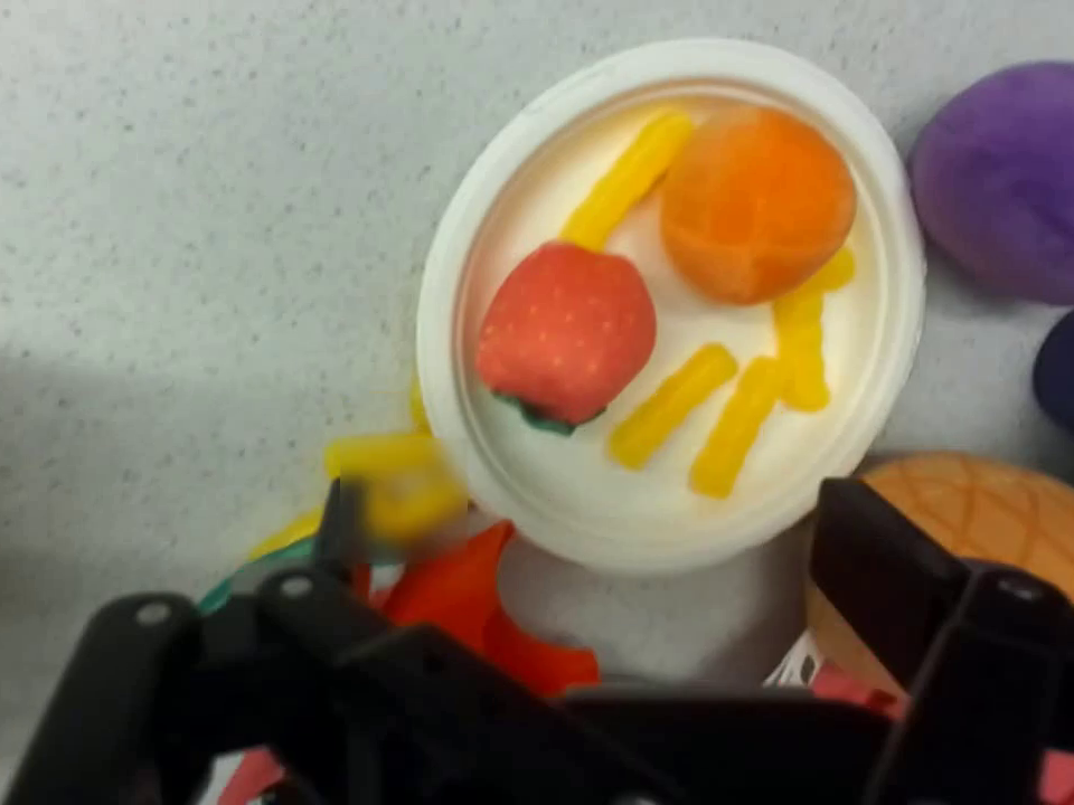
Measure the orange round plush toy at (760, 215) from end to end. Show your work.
Physical size ≈ 5.3 cm
Edge pixels: (688, 143), (817, 271)
Size in pixels = sqrt((817 - 688)^2 + (271 - 143)^2) = 182 px
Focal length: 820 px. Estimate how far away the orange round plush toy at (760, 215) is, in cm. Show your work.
Depth = focal length * physical size / size in pixels = 820 * 5.3 / 182 = 23.9 cm
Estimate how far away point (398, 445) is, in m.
0.274
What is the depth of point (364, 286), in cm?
26.5
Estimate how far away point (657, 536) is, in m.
0.294
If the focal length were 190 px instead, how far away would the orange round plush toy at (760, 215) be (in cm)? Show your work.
Depth = focal length * physical size / size in pixels = 190 * 5.3 / 182 = 5.5 cm
